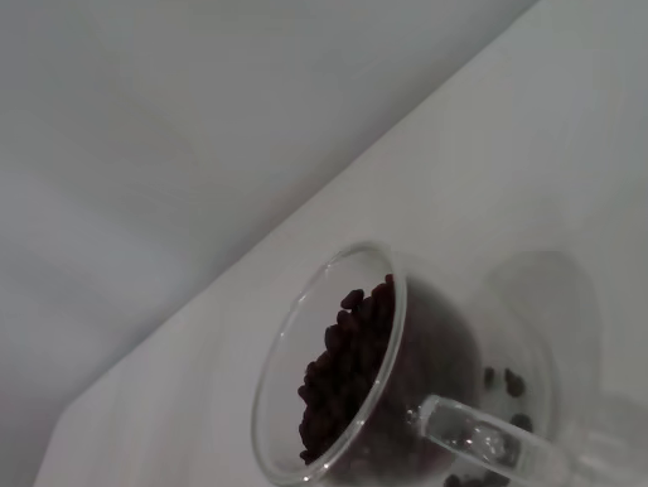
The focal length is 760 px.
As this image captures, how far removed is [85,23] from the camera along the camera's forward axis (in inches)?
18.09

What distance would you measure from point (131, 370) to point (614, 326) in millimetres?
546

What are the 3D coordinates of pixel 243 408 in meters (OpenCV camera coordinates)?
(-0.048, 0.099, 0.466)

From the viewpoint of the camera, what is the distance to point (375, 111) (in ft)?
1.59

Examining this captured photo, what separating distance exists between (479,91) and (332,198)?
0.14 meters

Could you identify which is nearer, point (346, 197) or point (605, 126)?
point (605, 126)

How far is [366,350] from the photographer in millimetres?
266

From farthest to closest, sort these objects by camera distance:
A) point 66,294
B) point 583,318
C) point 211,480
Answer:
1. point 66,294
2. point 211,480
3. point 583,318

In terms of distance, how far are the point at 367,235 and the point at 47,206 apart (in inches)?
11.32

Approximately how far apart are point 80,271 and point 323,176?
24.6 cm

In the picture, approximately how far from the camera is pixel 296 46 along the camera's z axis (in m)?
0.46

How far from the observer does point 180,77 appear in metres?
0.48

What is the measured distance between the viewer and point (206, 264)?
632 mm

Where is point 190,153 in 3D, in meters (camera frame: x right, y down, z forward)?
(-0.092, -0.063, 0.536)

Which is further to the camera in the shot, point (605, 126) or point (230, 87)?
point (230, 87)

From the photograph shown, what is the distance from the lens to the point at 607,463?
0.23 m

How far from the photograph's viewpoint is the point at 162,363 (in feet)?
2.12
